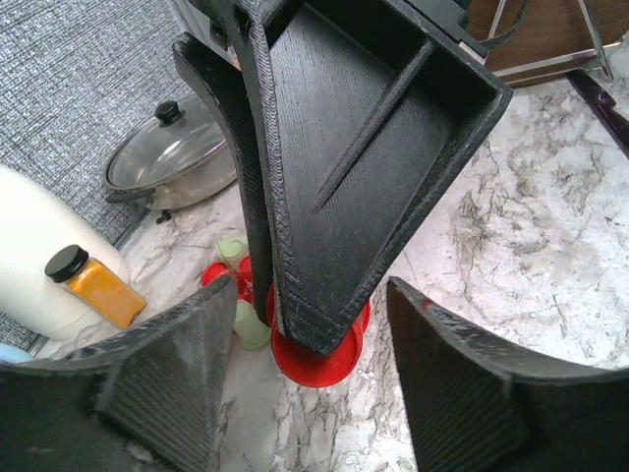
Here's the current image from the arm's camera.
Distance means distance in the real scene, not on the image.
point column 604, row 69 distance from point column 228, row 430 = 55.8 cm
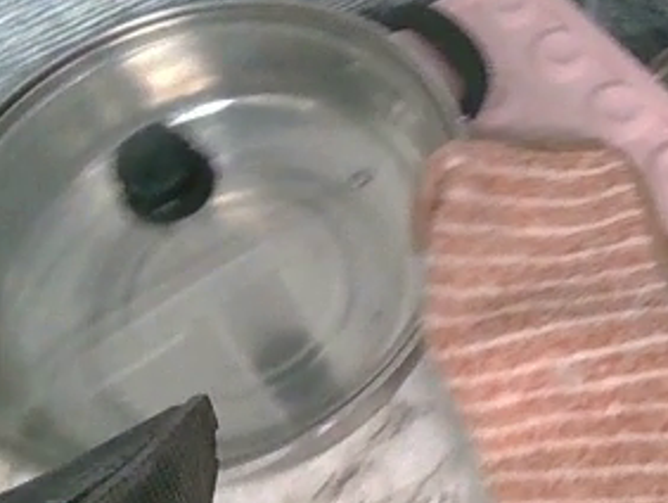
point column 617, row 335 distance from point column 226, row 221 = 25.4 cm
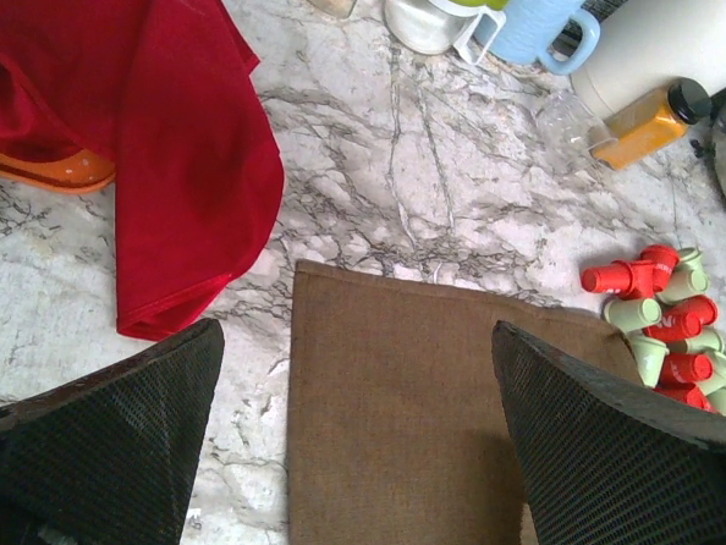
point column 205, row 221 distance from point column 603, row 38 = 46.7 cm
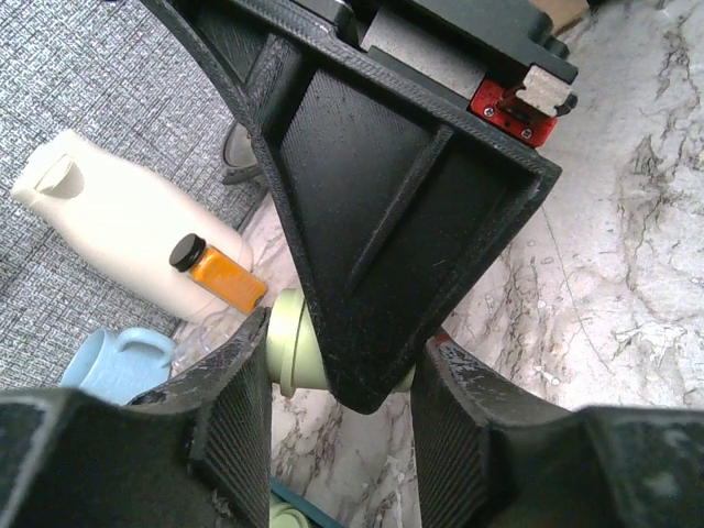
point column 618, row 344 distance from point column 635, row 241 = 7.6 cm
